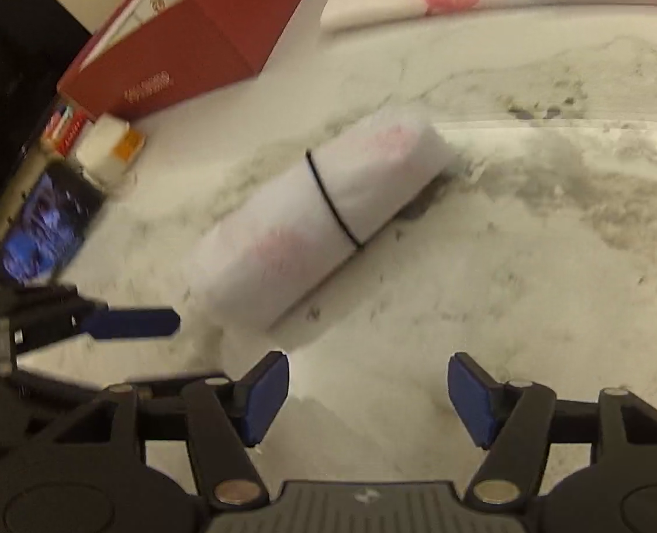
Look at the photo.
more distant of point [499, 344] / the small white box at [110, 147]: the small white box at [110, 147]
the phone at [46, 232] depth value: 39 cm
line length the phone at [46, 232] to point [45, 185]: 5 cm
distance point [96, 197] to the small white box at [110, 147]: 5 cm
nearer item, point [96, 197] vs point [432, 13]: point [432, 13]
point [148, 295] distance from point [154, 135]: 21 cm
